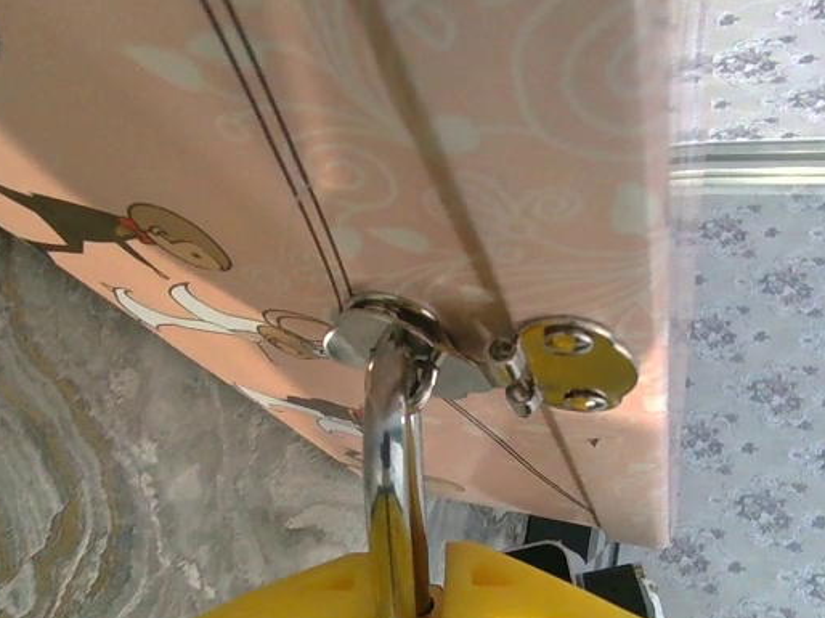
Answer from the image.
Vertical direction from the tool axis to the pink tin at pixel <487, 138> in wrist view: up
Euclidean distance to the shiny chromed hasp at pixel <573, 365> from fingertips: 4.5 centimetres
